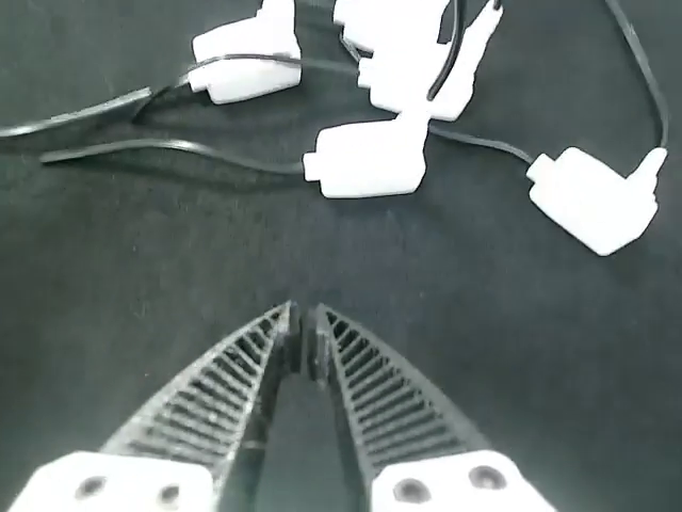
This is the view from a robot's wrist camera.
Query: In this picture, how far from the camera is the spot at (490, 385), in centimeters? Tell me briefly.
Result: From the lens, the spot at (490, 385) is about 22 centimeters away.
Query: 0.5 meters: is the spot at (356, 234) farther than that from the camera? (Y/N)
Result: N
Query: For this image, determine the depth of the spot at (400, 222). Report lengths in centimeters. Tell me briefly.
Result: From the lens, the spot at (400, 222) is about 24 centimeters away.
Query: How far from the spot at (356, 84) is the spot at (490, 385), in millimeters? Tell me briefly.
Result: A string stretched from the spot at (490, 385) to the spot at (356, 84) would measure 165 millimeters.
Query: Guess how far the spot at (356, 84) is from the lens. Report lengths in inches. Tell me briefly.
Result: Along the camera's viewing axis, the spot at (356, 84) is 10 inches out.
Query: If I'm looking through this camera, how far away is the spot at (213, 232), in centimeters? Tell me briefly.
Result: From where the picture was taken, the spot at (213, 232) is about 23 centimeters away.
